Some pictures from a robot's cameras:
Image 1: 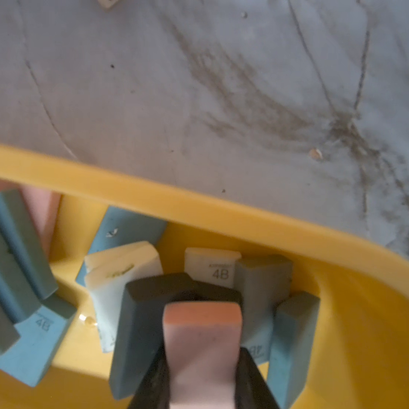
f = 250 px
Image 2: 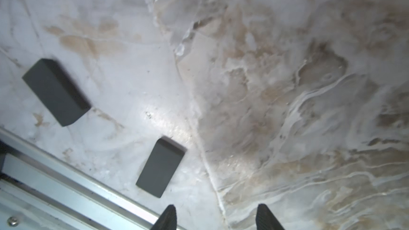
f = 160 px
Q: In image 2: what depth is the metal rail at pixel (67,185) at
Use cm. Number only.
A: 15.3
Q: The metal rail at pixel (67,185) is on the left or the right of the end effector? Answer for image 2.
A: left
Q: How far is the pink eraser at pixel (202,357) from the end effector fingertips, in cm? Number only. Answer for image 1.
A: 1.5
